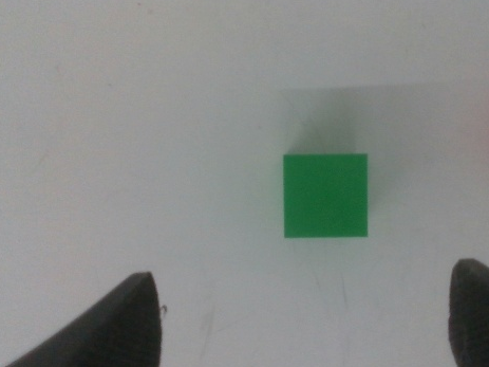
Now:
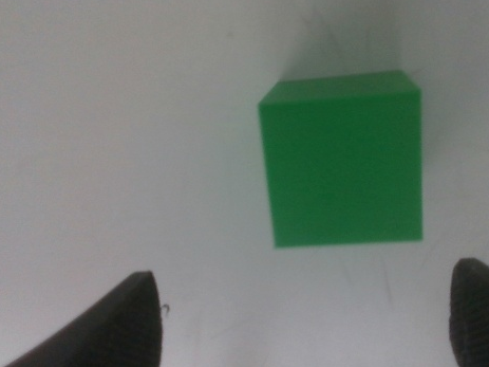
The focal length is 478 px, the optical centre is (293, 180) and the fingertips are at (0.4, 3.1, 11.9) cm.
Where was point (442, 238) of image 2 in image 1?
[379, 257]
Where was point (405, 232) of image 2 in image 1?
[359, 231]
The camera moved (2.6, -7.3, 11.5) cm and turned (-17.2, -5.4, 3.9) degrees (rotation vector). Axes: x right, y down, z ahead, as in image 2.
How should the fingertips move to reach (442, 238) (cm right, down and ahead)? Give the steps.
In image 1: (379, 257)
Lens distortion: small
Without the rotation = (379, 257) rotated by (17.2, 5.4, -3.9) degrees = (427, 105)
Shift in y = 105 - 238 = -133 px
Pixels from centre = 105 - 180 = -75 px
Depth = (focal length * move down - pixels from centre * move ahead) / shift = (478 * (-7.3) - (-75) * 11.5) / (-133) = (-3489.4 - (-862.5)) / (-133) = -2626.9 / (-133) = 19.8 cm
Right of the camera = (x - centre x) * depth / focal length = (442 - 293) * 19.8 / 478 = 6.2 cm
Down from the camera = (y - centre y) * depth / focal length = (238 - 180) * 19.8 / 478 = 2.4 cm
Offset = (right, down, depth) - fingertips = (6.2, 2.4, 19.8) - (0.4, 3.1, 11.9) = (5.8, -0.7, 7.9) cm
Would the fingertips close on that exact spot? no
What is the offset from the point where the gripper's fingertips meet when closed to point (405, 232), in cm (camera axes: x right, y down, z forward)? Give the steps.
In image 1: (359, 231)
Lens distortion: small
Without the rotation = (359, 231) rotated by (17.2, 5.4, -3.9) degrees = (406, 79)
Shift in y = 79 - 232 = -153 px
Pixels from centre = 79 - 180 = -101 px
Depth = (focal length * move down - pixels from centre * move ahead) / shift = (478 * (-7.3) - (-101) * 11.5) / (-153) = (-3489.4 - (-1161.5)) / (-153) = -2327.9 / (-153) = 15.2 cm
Right of the camera = (x - centre x) * depth / focal length = (405 - 293) * 15.2 / 478 = 3.6 cm
Down from the camera = (y - centre y) * depth / focal length = (232 - 180) * 15.2 / 478 = 1.7 cm
Offset = (right, down, depth) - fingertips = (3.6, 1.7, 15.2) - (0.4, 3.1, 11.9) = (3.2, -1.4, 3.3) cm
Would the fingertips close on that exact spot? no
